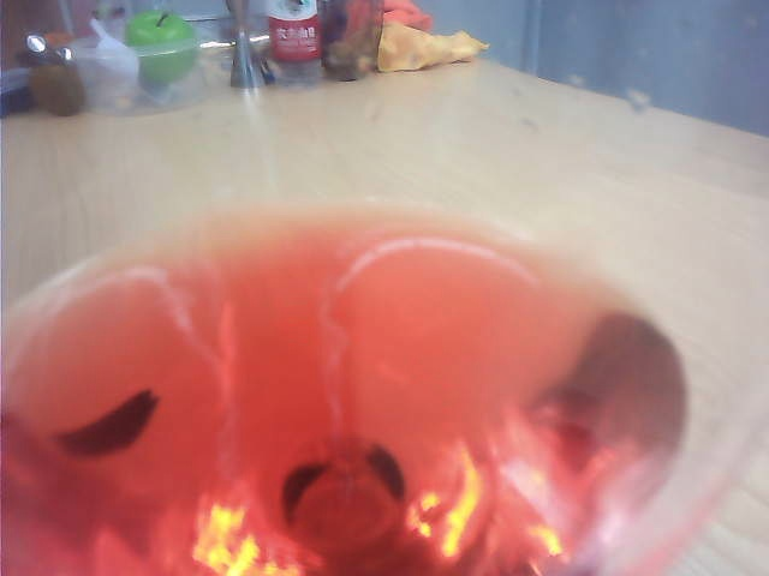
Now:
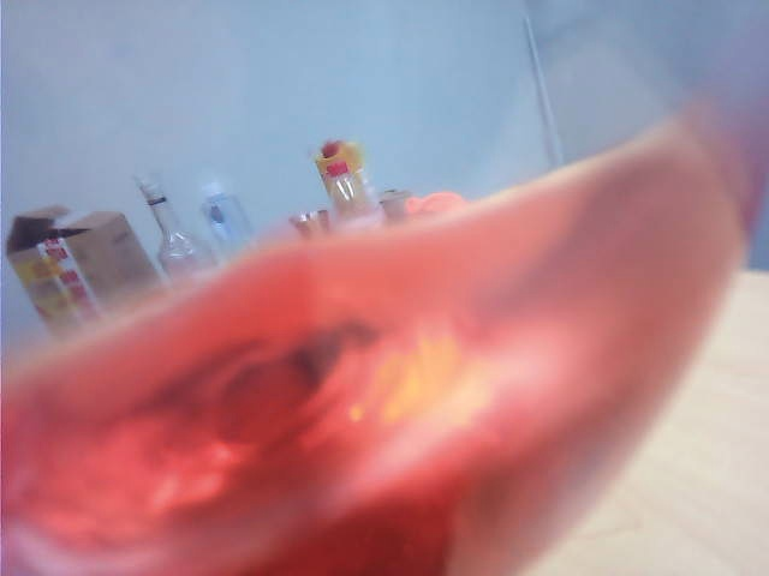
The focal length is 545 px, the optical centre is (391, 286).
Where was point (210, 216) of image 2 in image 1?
out of view
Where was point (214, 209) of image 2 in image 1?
out of view
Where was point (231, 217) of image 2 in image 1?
out of view
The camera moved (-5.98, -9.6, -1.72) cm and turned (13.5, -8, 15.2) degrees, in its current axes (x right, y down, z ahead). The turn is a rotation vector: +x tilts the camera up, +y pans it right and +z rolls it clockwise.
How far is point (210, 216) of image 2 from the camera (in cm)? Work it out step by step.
Match in image 1: out of view, so can't triangulate
Depth ≈ 112.4 cm
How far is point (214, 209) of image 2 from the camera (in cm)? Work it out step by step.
Match in image 1: out of view, so can't triangulate
Depth ≈ 112.3 cm
